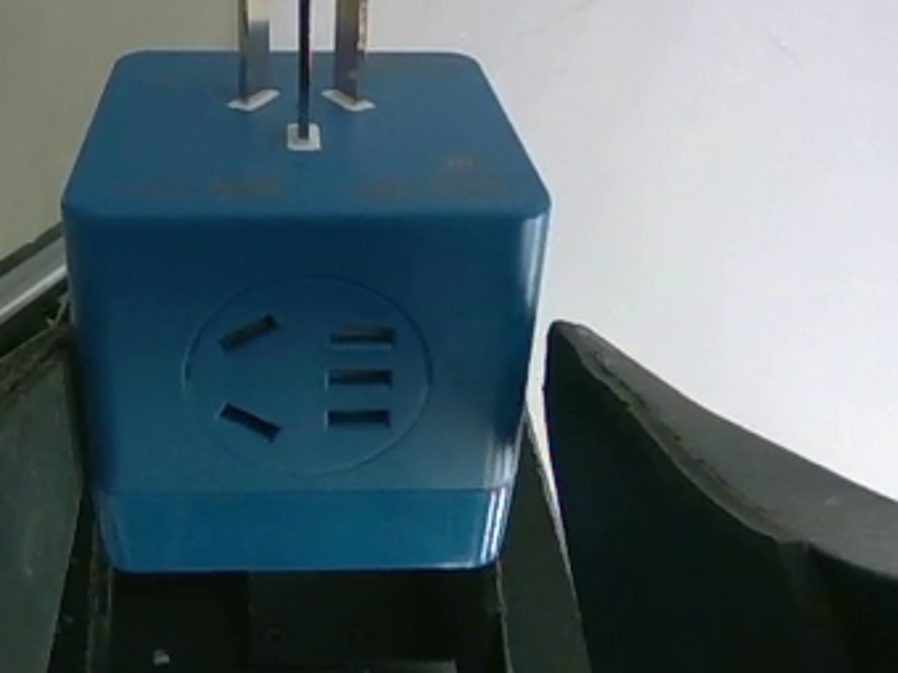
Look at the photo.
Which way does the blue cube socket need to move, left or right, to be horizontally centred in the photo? Right
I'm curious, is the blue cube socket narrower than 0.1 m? Yes
